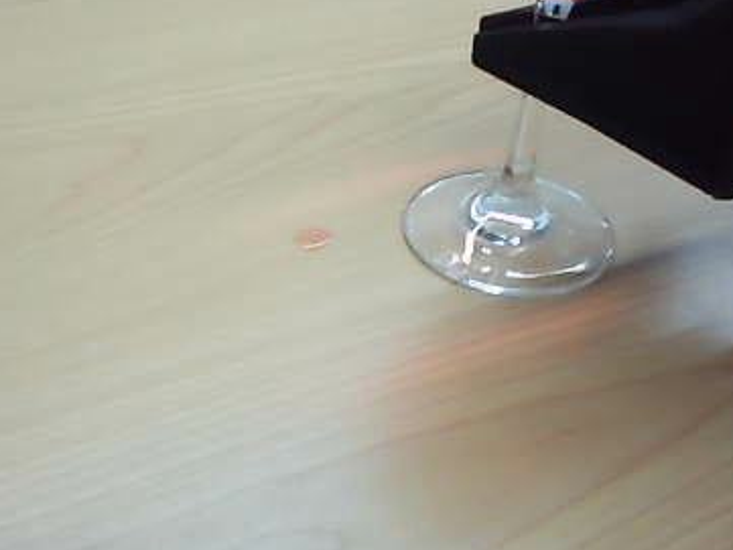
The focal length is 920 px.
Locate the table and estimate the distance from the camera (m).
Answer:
(33, 197), 0.336 m

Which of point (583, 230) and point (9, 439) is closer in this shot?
point (9, 439)

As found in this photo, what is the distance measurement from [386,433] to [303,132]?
0.16 metres

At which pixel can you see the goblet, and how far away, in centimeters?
(510, 222), 34.2 centimeters

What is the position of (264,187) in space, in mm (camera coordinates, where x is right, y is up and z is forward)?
(-39, 34, 351)

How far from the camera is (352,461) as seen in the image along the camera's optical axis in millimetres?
252

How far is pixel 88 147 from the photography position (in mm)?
366

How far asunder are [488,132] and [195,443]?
0.20 m

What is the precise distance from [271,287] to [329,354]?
3.7cm

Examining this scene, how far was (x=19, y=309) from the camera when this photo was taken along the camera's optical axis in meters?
0.29

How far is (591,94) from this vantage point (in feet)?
0.92

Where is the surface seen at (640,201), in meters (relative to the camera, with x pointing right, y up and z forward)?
(0.103, 0.028, 0.359)

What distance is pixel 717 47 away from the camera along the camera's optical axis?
25.9 centimetres

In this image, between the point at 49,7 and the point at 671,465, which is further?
the point at 49,7

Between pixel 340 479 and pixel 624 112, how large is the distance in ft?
0.44

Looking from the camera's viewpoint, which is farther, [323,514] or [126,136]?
[126,136]

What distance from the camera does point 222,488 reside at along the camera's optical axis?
0.794 ft

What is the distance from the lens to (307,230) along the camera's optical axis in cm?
33.2

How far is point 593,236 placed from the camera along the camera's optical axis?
338mm
